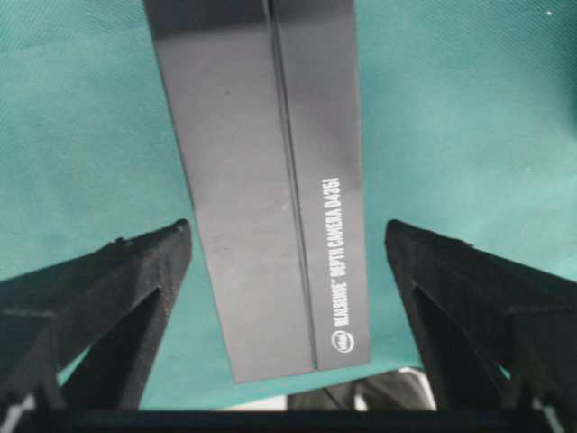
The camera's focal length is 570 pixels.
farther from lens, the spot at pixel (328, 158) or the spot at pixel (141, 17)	The spot at pixel (141, 17).
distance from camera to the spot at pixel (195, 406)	342 mm.
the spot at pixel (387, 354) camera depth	334 mm.
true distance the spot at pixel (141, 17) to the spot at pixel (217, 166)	96 mm.
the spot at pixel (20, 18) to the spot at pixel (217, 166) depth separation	57 mm.
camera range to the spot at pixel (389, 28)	239 mm.
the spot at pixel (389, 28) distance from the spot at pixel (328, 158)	103 mm.
